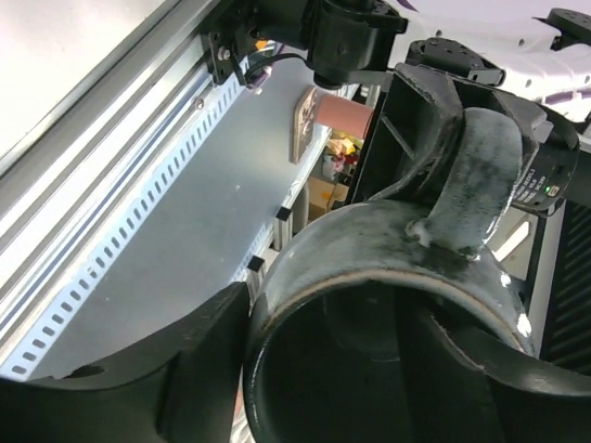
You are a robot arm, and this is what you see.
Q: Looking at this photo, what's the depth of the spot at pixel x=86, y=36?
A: 27.8 cm
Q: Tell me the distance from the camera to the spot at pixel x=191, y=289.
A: 60.5 cm
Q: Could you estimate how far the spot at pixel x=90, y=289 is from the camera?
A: 38.0 cm
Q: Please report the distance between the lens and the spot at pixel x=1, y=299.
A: 29.2 cm
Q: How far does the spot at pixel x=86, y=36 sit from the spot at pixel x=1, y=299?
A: 18.3 cm
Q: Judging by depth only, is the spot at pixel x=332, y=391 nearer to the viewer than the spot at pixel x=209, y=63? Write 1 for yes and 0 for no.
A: 1
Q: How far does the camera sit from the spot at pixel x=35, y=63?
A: 25.2 cm
